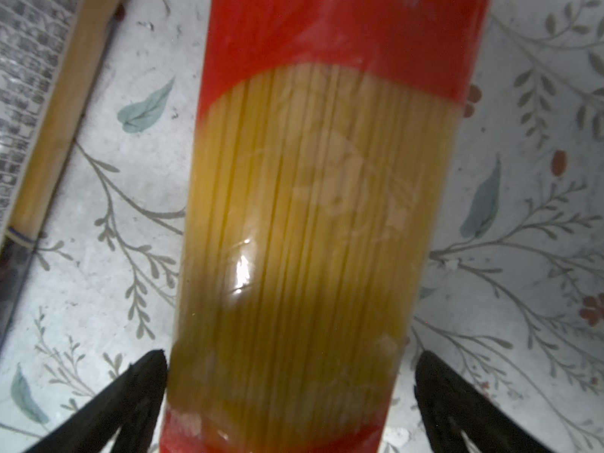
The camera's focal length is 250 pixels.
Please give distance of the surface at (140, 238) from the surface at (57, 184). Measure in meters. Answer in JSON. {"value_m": 0.037}
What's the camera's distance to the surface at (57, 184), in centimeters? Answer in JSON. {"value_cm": 9.6}
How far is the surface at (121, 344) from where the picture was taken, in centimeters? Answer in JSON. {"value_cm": 10.7}
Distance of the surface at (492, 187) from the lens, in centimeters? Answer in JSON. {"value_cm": 10.4}
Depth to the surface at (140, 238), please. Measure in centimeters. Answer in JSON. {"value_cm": 10.1}
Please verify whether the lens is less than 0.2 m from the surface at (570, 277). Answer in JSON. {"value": true}
